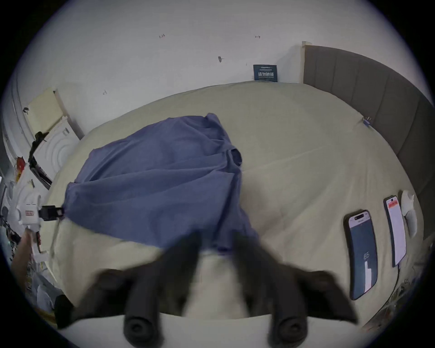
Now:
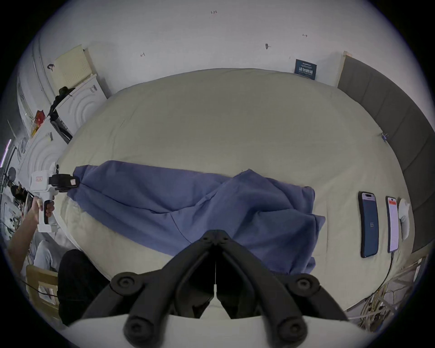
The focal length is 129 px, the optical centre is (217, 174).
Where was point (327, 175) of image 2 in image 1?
[291, 212]
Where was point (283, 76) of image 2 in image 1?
[242, 86]
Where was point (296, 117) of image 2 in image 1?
[246, 134]
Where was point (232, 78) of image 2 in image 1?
[184, 103]
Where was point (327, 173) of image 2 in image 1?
[292, 208]
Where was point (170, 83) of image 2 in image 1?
[129, 120]
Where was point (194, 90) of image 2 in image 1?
[143, 126]
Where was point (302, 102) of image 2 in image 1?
[258, 111]
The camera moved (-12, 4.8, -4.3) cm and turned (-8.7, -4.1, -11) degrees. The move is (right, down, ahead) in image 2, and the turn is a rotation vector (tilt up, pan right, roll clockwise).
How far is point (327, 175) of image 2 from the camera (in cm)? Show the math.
Same point in image 1: (291, 212)
Lens distortion: too large to triangulate
Depth ≈ 20.4 cm
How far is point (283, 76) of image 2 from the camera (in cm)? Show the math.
Same point in image 1: (242, 86)
Lens distortion: too large to triangulate
Depth ≈ 56.2 cm
